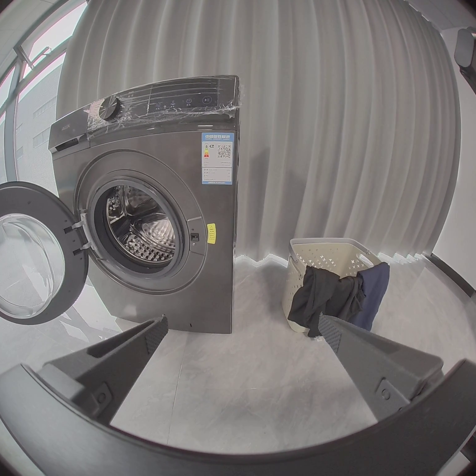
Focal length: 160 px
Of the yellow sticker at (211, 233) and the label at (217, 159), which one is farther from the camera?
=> The more distant is the yellow sticker.
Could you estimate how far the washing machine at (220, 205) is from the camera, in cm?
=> 36.4 centimeters.
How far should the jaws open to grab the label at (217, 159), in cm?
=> I'd put it at 6.6 centimeters.
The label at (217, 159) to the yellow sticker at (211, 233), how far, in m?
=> My estimate is 0.175 meters.
